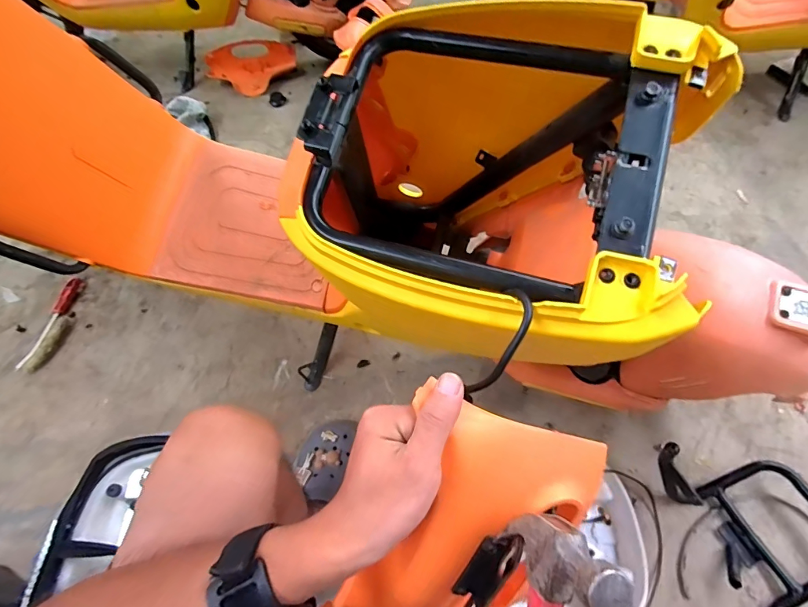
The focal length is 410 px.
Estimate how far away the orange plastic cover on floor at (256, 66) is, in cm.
134.7
